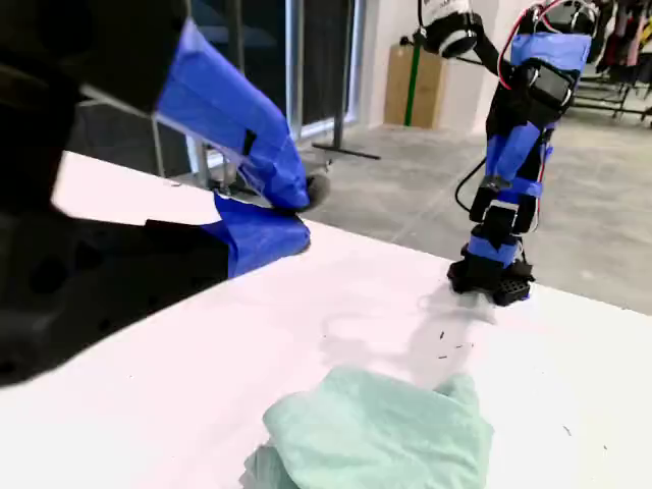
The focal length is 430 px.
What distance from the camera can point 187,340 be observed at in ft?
1.173

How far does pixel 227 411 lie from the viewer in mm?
303

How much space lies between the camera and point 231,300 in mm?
393

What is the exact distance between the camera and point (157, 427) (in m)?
0.297

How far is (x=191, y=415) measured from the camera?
303mm

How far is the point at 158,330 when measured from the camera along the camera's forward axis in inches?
14.52

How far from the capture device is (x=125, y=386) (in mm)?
326

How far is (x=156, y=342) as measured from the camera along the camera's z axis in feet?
1.175

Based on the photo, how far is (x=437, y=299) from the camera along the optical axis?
0.373 m
